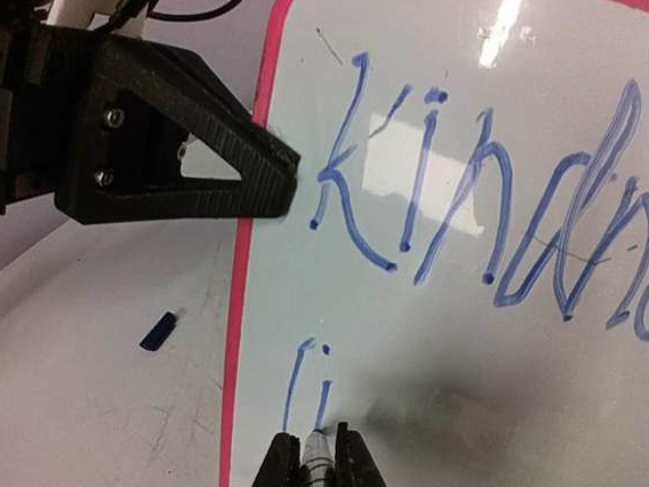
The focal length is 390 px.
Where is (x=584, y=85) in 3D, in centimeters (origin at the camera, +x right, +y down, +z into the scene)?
(6.8, -4.2, 8.2)

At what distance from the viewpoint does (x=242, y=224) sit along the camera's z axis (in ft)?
0.447

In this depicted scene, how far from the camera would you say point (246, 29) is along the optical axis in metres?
0.611

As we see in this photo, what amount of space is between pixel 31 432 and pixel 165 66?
13.77 inches

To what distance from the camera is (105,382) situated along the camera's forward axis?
305 millimetres

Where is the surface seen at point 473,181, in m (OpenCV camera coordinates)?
(0.041, -0.017, 0.101)

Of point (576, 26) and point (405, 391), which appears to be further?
point (405, 391)

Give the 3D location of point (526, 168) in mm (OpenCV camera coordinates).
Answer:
(54, -20, 94)

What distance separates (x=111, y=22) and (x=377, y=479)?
17.8 centimetres

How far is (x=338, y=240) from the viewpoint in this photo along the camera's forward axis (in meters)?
0.122

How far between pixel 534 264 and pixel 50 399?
1.295 ft

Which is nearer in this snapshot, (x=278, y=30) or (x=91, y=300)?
(x=278, y=30)

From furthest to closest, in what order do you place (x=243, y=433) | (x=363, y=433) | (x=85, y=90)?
(x=243, y=433) → (x=363, y=433) → (x=85, y=90)

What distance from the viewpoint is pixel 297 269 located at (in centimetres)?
13.0

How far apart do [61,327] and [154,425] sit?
174 mm

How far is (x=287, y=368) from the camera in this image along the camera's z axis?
0.461ft

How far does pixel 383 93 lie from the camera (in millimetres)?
107

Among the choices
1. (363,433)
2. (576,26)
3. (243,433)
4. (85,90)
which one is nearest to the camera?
(576,26)

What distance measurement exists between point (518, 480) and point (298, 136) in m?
0.139

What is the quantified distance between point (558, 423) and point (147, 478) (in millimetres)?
280

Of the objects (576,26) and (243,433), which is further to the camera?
(243,433)

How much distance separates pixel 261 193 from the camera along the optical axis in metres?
0.121

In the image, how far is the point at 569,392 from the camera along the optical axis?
0.320 feet
